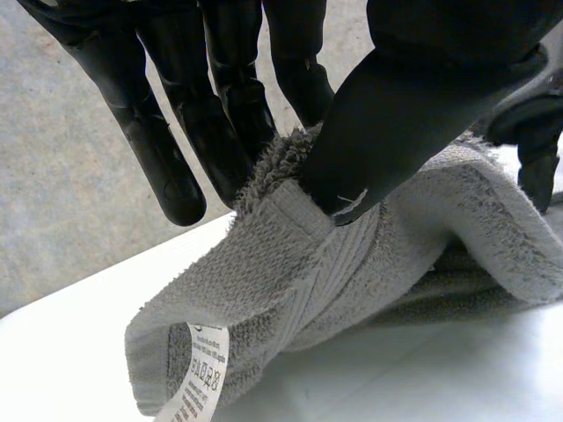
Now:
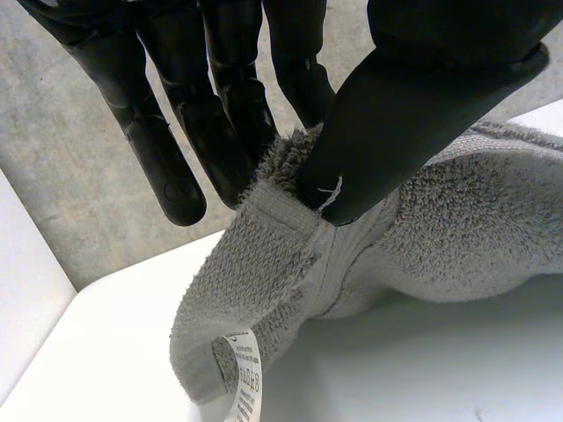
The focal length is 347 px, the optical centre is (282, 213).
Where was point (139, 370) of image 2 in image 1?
[51, 397]
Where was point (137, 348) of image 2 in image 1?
[50, 377]
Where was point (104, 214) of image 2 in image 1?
[13, 247]
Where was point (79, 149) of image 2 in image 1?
out of view
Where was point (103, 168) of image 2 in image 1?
[9, 203]
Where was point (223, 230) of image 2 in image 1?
[140, 254]
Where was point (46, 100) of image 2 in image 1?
out of view
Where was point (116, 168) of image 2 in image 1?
[24, 202]
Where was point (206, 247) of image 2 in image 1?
[122, 272]
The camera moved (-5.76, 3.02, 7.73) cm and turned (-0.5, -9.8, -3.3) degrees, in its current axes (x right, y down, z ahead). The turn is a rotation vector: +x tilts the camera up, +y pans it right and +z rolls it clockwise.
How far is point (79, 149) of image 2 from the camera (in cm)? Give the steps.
In image 1: out of view, so can't triangulate
Depth by eye ≈ 58.4 cm
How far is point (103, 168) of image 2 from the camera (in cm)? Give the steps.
In image 1: (9, 203)
Lens distortion: small
Without the rotation = (9, 203) rotated by (0.5, 9.8, 3.3) degrees = (95, 189)
Disparity in y = 189 - 168 = 21 px
Pixels from centre = 189 - 213 = -24 px
Depth = (focal length · move down - pixels from centre · move ahead) / disparity = (347 · 3.02 - (-24) · 7.73) / 21 = (1047.94 - (-185.52)) / 21 = 1233.46 / 21 = 58.7 cm
